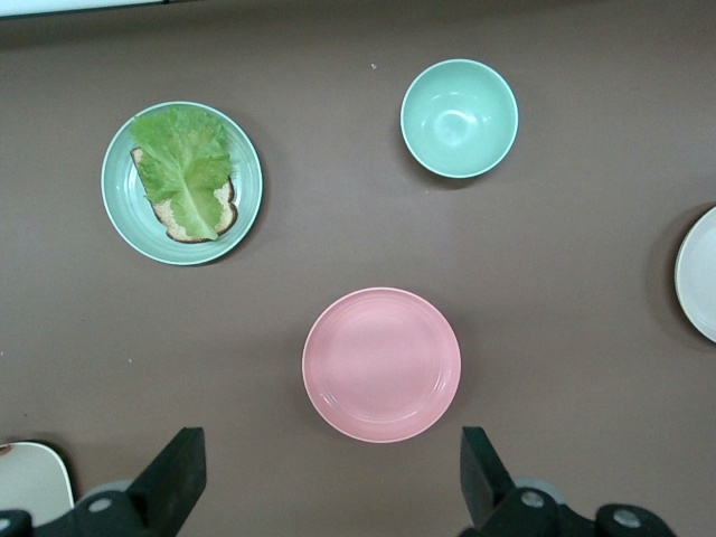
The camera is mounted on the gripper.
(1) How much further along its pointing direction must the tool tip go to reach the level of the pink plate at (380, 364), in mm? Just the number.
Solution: 391
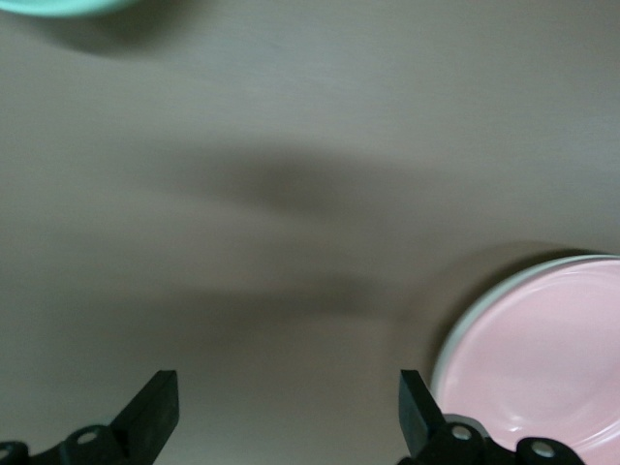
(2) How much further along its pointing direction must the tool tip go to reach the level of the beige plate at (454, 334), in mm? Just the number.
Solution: 90
